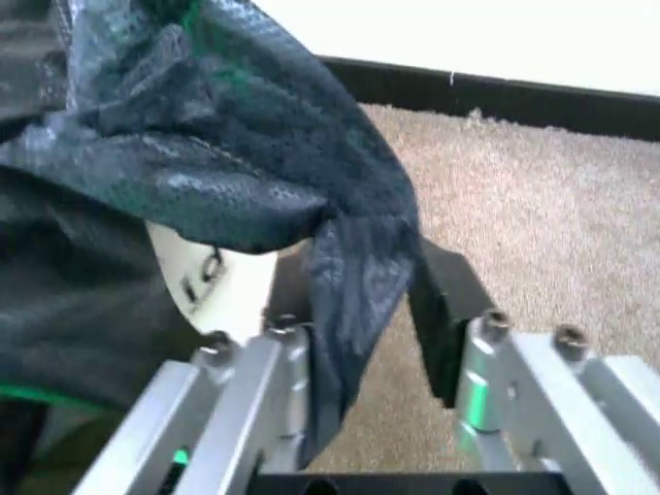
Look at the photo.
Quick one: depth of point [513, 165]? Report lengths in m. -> About 0.46 metres from the camera.
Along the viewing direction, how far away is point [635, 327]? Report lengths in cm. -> It's roughly 35 centimetres from the lens.
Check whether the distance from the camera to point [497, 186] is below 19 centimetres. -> Nope.
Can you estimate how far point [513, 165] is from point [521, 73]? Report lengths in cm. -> I get 10 centimetres.
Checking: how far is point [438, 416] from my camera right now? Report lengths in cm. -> Maybe 31 centimetres.
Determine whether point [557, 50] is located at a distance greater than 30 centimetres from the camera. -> Yep.
